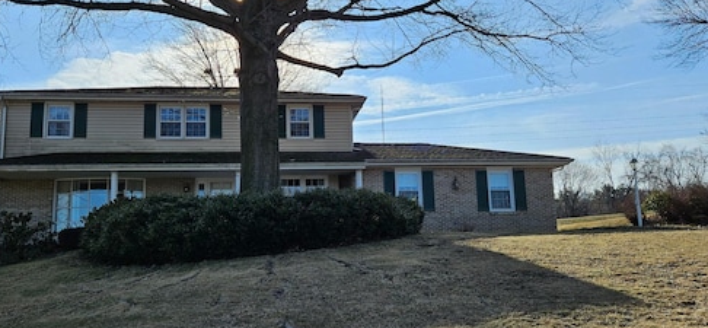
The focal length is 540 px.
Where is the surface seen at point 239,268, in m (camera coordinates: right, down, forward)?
(-1.47, 1.35, 6.81)

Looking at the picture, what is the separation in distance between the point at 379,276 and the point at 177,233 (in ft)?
12.0

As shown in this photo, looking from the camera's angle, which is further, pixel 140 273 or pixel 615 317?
pixel 140 273

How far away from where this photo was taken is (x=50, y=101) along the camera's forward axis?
16.1 meters

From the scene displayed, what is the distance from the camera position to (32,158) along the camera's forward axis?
15062mm

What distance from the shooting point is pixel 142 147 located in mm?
16527

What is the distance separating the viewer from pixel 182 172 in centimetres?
1550

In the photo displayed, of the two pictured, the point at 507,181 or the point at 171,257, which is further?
the point at 507,181

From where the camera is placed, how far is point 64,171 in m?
14.3

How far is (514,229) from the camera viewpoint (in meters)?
17.5

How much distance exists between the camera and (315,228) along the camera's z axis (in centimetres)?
857

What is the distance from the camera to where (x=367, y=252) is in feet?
25.0

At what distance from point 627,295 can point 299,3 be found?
823 cm

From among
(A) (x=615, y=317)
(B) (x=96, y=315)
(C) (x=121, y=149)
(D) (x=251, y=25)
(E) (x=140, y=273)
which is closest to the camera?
(A) (x=615, y=317)

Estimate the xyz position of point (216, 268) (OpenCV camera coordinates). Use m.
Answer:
(-1.82, 1.39, 7.00)

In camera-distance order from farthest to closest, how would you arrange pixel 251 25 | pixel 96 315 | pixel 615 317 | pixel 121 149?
pixel 121 149, pixel 251 25, pixel 96 315, pixel 615 317

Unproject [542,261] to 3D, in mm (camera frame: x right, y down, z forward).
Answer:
(2198, 1141, 6327)

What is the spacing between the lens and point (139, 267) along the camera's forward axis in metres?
7.91

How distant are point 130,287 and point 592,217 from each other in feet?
95.4

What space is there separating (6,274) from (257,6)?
6370mm

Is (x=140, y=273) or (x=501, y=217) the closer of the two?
(x=140, y=273)

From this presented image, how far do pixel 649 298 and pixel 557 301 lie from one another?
771 mm

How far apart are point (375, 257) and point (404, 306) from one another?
2.52 meters
